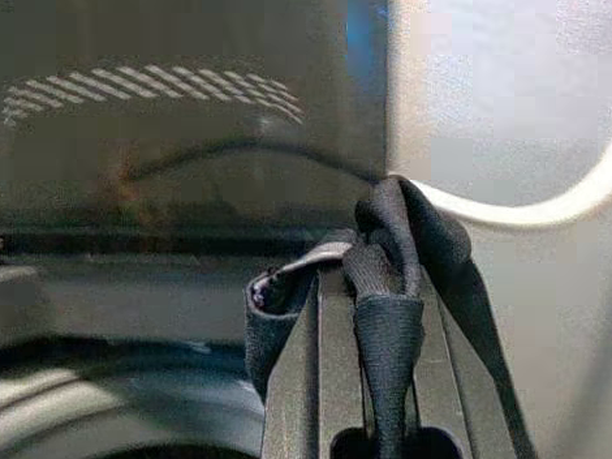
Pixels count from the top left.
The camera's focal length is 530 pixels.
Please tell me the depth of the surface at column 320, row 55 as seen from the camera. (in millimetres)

Maybe 413 mm.

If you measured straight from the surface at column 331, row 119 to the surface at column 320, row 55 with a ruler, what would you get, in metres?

Estimated: 0.051 m.

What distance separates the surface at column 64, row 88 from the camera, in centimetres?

Maybe 44.5 cm.

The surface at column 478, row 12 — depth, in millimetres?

It's about 527 mm away.

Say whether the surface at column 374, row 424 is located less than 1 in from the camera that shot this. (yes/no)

no

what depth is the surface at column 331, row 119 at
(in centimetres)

That's 42.5 cm.

